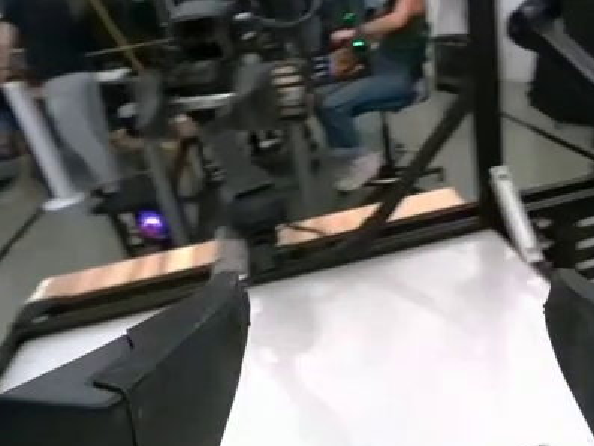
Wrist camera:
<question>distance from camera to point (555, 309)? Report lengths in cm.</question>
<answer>9.6 cm.</answer>
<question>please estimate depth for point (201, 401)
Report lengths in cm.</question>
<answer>8.3 cm.</answer>
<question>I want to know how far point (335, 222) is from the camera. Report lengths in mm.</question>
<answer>877 mm.</answer>
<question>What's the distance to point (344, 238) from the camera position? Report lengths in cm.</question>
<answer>79.0 cm.</answer>
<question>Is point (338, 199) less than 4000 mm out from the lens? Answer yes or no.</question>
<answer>Yes.</answer>
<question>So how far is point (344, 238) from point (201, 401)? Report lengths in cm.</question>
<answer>71.4 cm.</answer>
